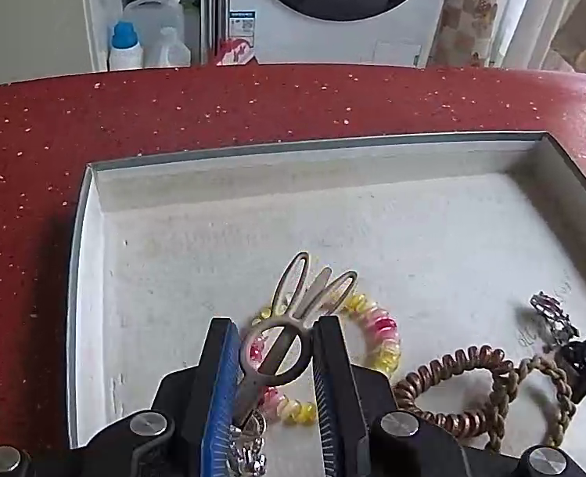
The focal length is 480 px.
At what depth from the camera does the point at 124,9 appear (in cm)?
103.9

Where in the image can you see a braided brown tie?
[551,377]

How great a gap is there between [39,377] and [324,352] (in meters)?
0.15

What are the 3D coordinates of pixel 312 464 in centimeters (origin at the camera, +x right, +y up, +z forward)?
(0.8, -9.1, 18.0)

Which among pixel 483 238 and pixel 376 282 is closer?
pixel 376 282

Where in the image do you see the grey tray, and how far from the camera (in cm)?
(309, 149), 25.7 cm

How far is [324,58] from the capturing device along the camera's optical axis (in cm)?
122.2

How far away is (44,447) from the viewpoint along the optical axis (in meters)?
0.17

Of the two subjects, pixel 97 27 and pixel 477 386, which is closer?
pixel 477 386

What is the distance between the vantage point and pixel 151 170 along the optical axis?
240 mm

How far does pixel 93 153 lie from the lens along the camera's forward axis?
0.952 feet

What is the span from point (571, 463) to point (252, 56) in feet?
4.00

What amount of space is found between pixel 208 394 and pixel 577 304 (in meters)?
0.23

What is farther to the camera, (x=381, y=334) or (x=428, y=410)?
(x=381, y=334)

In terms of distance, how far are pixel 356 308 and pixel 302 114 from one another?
16.5cm

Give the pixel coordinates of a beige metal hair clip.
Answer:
(271,347)

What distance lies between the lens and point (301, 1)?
3.569 ft

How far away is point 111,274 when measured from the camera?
229mm

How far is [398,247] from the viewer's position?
257mm

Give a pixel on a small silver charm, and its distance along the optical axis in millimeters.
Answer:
(246, 454), 175 millimeters

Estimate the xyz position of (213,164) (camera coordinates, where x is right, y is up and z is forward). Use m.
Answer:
(-0.042, 0.038, 0.248)
